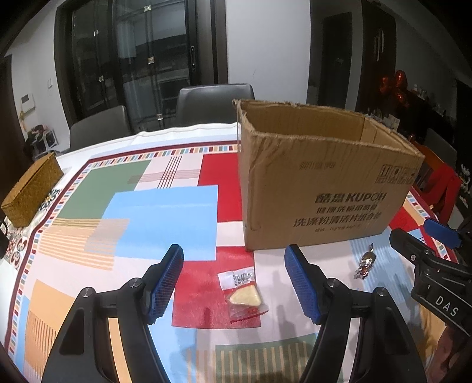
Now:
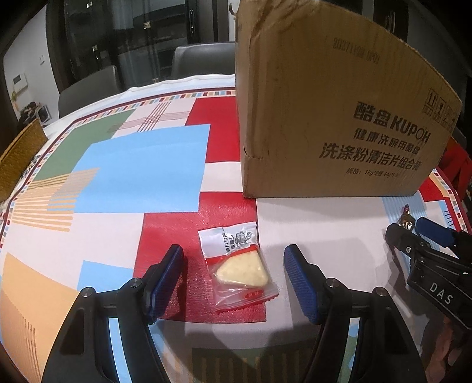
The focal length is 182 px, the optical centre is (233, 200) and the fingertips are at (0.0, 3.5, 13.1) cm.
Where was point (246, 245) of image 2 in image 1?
[247, 281]
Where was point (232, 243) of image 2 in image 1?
[239, 280]
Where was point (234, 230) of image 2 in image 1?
[240, 272]
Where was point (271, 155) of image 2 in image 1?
[262, 228]
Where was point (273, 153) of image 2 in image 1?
[263, 227]
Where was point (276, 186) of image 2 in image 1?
[266, 243]
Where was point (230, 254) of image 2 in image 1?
[238, 287]
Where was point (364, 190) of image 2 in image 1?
[332, 238]
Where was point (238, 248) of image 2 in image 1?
[242, 283]
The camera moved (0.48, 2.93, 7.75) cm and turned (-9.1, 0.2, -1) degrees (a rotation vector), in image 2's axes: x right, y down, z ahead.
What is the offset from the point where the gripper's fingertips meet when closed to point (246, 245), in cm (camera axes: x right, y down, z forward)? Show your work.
Match in image 1: (247, 281)
Lens distortion: small
Corrected for the turn = (247, 281) rotated by (9.1, -0.2, 1) degrees = (245, 249)
Disparity in y = 249 - 245 = 4 px, too small to triangulate
Depth ≈ 12.3 cm
Right of the camera = (x - centre x) × depth / focal length = (246 - 233) × 12.3 / 182 = 0.9 cm
Down from the camera = (y - centre y) × depth / focal length = (245 - 200) × 12.3 / 182 = 3.0 cm
From the fingertips = (right, down, depth) - fingertips = (0.9, 3.0, 12.3) - (0.0, 3.5, 13.1) = (0.9, -0.5, -0.8) cm
Between the fingers? yes
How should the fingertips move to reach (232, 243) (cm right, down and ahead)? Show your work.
Match in image 1: (239, 280)
Lens distortion: small
Corrected for the turn = (239, 280) rotated by (9.1, -0.2, 1) degrees = (237, 248)
Disparity in x = 237 - 232 = 5 px, too small to triangulate
Depth ≈ 12.3 cm
Right of the camera = (x - centre x) × depth / focal length = (232 - 233) × 12.3 / 182 = -0.1 cm
Down from the camera = (y - centre y) × depth / focal length = (243 - 200) × 12.3 / 182 = 2.9 cm
From the fingertips = (right, down, depth) - fingertips = (-0.1, 2.9, 12.3) - (0.0, 3.5, 13.1) = (-0.1, -0.6, -0.8) cm
Between the fingers? yes
